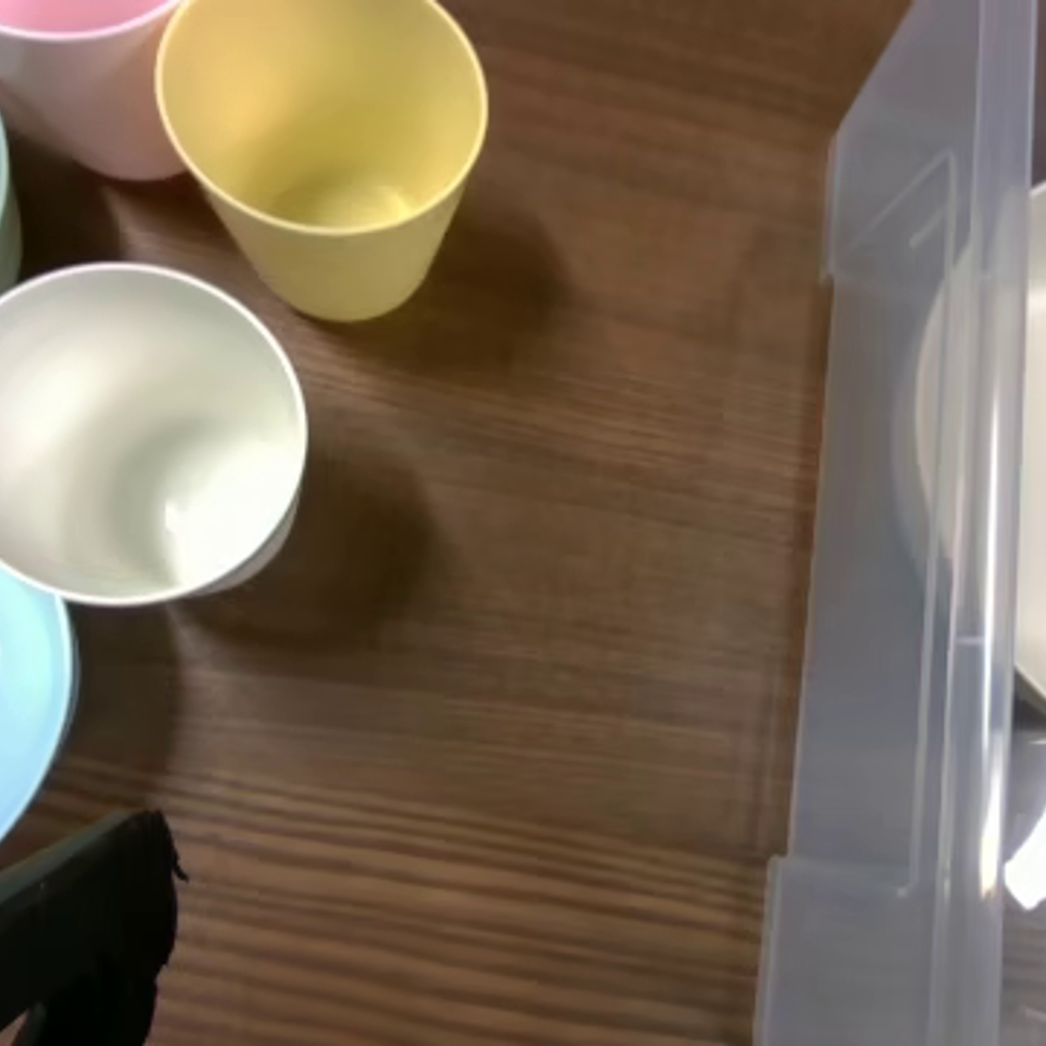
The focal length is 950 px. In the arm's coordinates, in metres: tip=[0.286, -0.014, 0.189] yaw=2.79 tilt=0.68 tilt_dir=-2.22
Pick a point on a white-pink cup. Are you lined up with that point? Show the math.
White-pink cup: at (65, 53)
Going straight down, the gripper lands at: (474, 757)
Gap right in the picture: about -0.110 m
Gap up in the picture: about 0.166 m
Picture right, in the arm's axes = (cos(yaw), sin(yaw)) = (cos(2.79), sin(2.79)) = (-0.939, 0.344)
Picture up, in the arm's axes = (-sin(yaw), cos(yaw)) = (-0.344, -0.939)
Move = gap right * picture right + gap up * picture up = -0.110 * (-0.939, 0.344) + 0.166 * (-0.344, -0.939) = (0.046, -0.194) m
Target = tip + move = (0.286, -0.014) + (0.046, -0.194) = (0.332, -0.208) m
Length of the move = sqrt(0.046^2 + (-0.194)^2) = 0.199 m
Lined up (within 0.02 m)? 0.199 >= 0.02, so no
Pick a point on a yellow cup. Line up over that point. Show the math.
Yellow cup: at (323, 91)
Going straight down, the gripper lands at: (474, 757)
Gap right in the picture: about -0.055 m
Gap up in the picture: about 0.191 m
Picture right, in the arm's axes = (cos(yaw), sin(yaw)) = (cos(2.79), sin(2.79)) = (-0.939, 0.344)
Picture up, in the arm's axes = (-sin(yaw), cos(yaw)) = (-0.344, -0.939)
Move = gap right * picture right + gap up * picture up = -0.055 * (-0.939, 0.344) + 0.191 * (-0.344, -0.939) = (-0.014, -0.198) m
Target = tip + move = (0.286, -0.014) + (-0.014, -0.198) = (0.272, -0.212) m
Length of the move = sqrt((-0.014)^2 + (-0.198)^2) = 0.198 m
Lined up already (within 0.02 m)? 0.198 >= 0.02, so no
